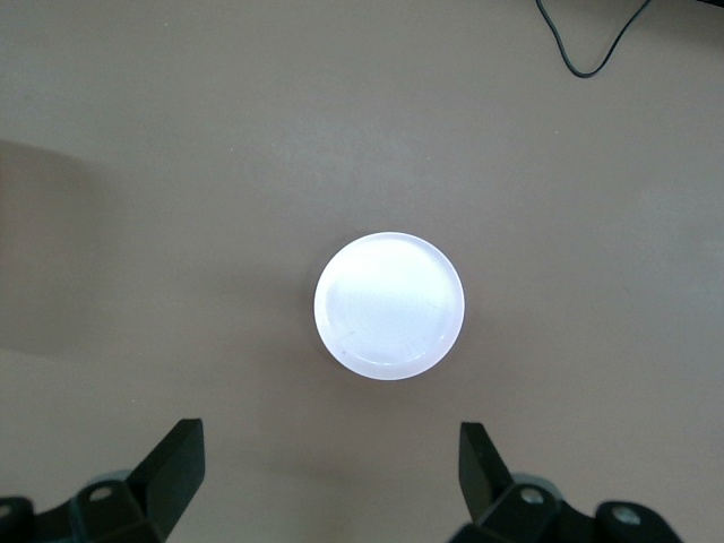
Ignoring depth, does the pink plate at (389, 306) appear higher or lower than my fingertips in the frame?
Higher.

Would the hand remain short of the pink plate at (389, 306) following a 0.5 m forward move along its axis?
No.

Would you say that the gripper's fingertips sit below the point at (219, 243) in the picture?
Yes.

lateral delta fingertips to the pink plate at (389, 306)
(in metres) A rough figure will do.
Right: 0.05 m.

